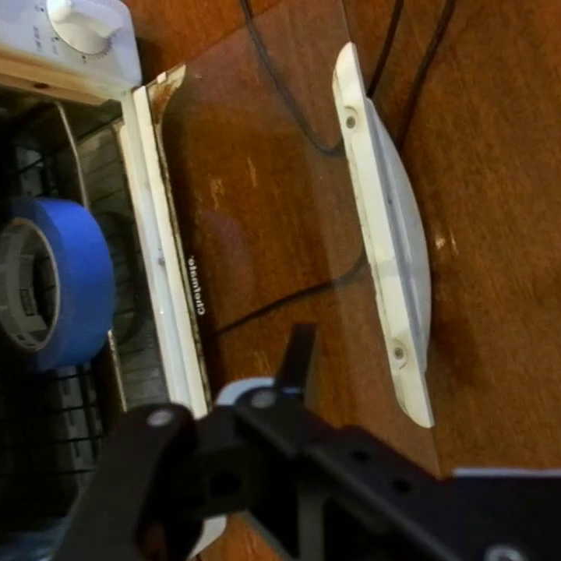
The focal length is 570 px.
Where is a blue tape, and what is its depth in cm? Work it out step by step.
Pixel: (61, 219)
Edge pixels: (56, 199), (79, 364)
Apparent size = √((79 − 56)² + (364 − 199)²) = 167 px
True size ≈ 9.8 cm
Distance = focal length × true size ÷ apparent size = 570 × 9.8 ÷ 167 = 33.4 cm
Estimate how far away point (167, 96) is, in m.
0.381
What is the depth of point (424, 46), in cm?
30.6
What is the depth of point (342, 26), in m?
0.331
